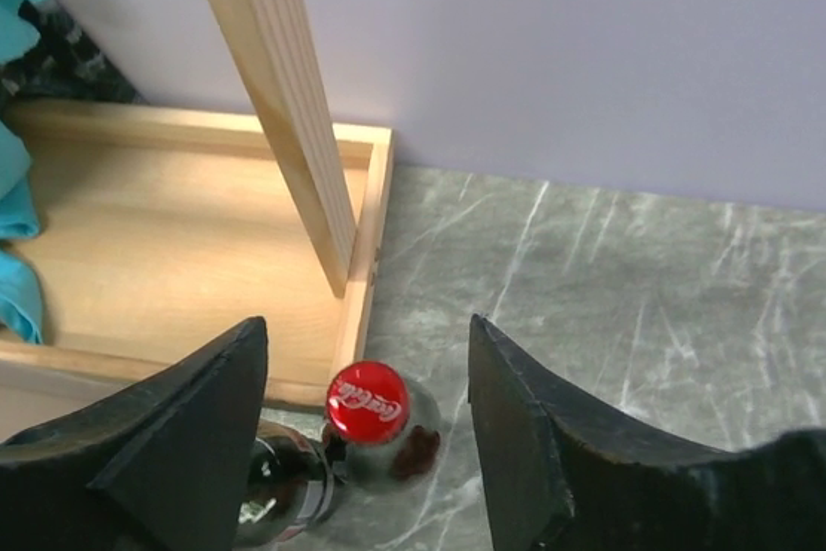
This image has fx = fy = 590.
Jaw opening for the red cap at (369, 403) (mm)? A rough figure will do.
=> 27 millimeters
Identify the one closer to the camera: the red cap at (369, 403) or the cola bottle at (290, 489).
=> the red cap
